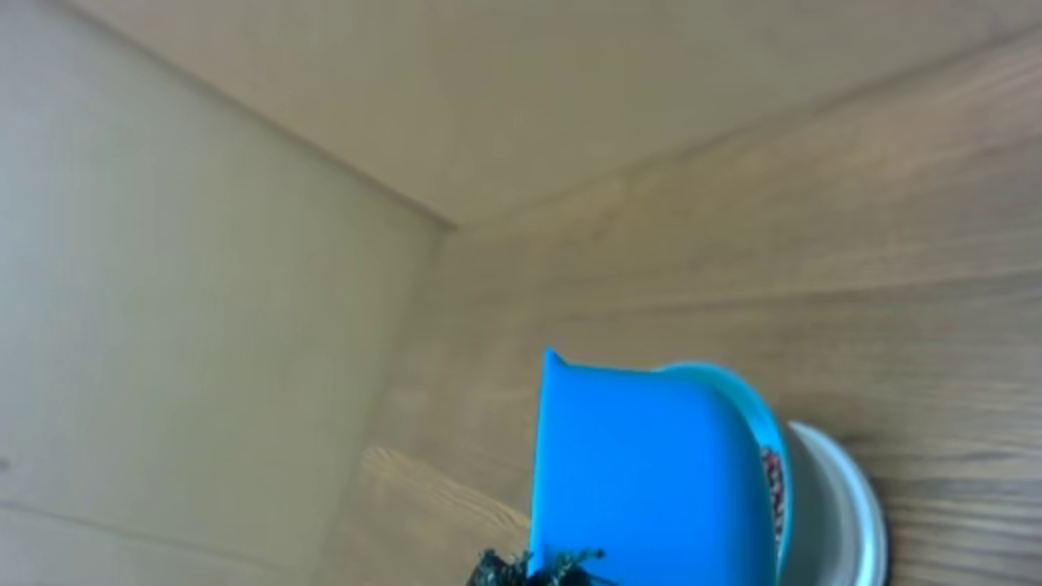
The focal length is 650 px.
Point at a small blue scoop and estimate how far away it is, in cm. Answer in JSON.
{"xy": [649, 491], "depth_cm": 11.8}
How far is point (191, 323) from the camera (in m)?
0.970
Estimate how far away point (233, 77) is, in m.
0.869
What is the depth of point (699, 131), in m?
0.597
